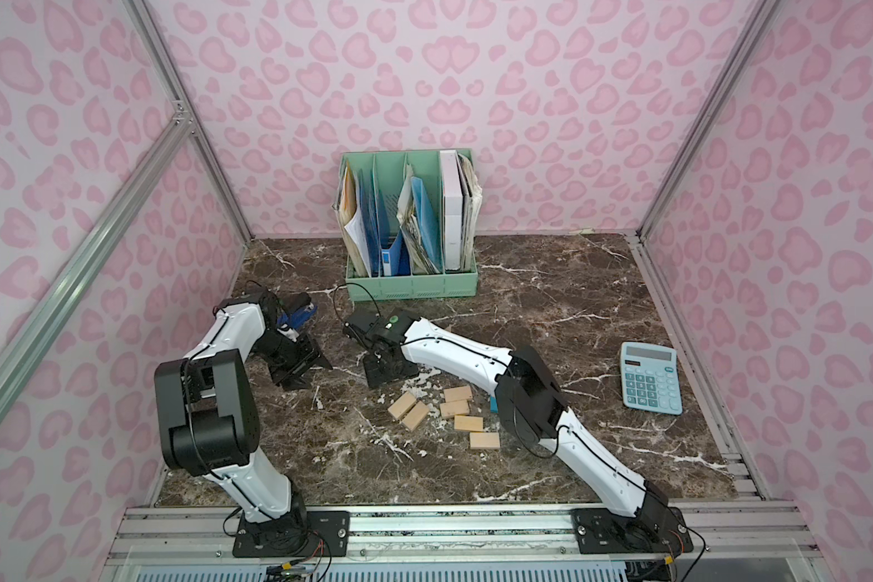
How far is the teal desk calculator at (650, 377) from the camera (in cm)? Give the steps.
Edges: (621, 377), (679, 377)
True size ≈ 12.8 cm
Size in the image = 679 − 621 = 58 px
Focal length ≈ 420 px
Depth = focal length × true size ÷ size in the image = 420 × 12.8 ÷ 58 = 92.7 cm
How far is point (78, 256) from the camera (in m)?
0.66
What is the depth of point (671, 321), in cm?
107.2
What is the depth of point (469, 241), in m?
1.05
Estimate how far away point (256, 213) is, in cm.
120.9
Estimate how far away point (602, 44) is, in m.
0.88
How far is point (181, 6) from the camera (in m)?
0.81
